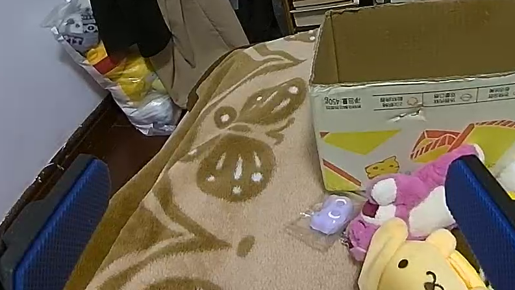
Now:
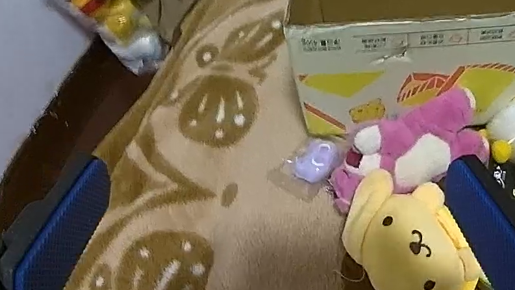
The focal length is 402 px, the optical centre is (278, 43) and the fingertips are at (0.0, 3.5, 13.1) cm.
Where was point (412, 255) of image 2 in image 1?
out of view
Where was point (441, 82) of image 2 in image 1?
[452, 139]
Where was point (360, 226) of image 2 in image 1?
[376, 270]
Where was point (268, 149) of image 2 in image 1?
[285, 204]
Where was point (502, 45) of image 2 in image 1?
[508, 102]
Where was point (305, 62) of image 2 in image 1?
[326, 120]
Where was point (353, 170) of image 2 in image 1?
[369, 220]
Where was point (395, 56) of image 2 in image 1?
[410, 115]
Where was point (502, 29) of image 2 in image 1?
[508, 87]
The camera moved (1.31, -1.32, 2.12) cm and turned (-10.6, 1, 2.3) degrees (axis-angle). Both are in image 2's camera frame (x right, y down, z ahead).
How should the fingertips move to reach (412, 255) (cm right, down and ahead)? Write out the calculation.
In image 1: out of view, so can't triangulate
Depth ≈ 19.4 cm
Right of the camera ≈ 7.5 cm
Down from the camera ≈ 11.9 cm
From the fingertips = (right, down, depth) − fingertips = (7.5, 11.9, 19.4) − (0.0, 3.5, 13.1) = (7.5, 8.4, 6.3) cm
Is that point where the fingertips would close? no
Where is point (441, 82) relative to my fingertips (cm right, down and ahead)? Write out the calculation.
In image 1: (452, 139)
Lens distortion: too large to triangulate
Depth ≈ 27.6 cm
Right of the camera ≈ 12.0 cm
Down from the camera ≈ 2.9 cm
From the fingertips = (right, down, depth) − fingertips = (12.0, 2.9, 27.6) − (0.0, 3.5, 13.1) = (12.0, -0.6, 14.5) cm
Is that point where the fingertips would close? no
